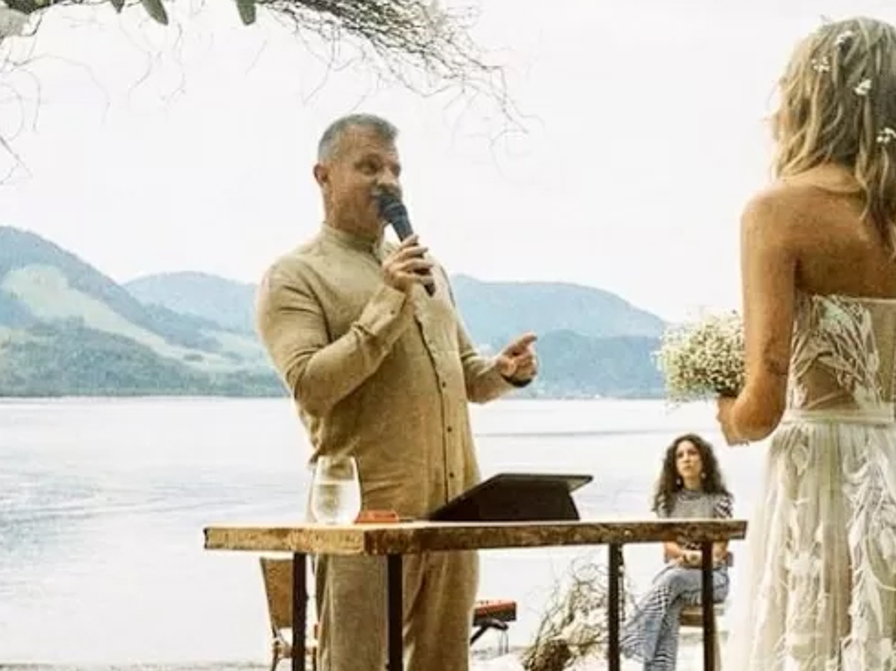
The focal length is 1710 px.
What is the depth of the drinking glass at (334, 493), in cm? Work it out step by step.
Opposite edges: (335, 455), (335, 524)
Real span ≈ 12.3 cm
Span in pixels = 524 − 455 = 69 px
Depth = focal length × real span ÷ span in pixels = 1710 × 12.3 ÷ 69 = 304.8 cm
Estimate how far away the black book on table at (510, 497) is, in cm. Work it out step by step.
Opposite edges: (431, 514), (578, 514)
Real span ≈ 26.8 cm
Span in pixels = 578 − 431 = 147 px
Depth = focal length × real span ÷ span in pixels = 1710 × 26.8 ÷ 147 = 311.8 cm
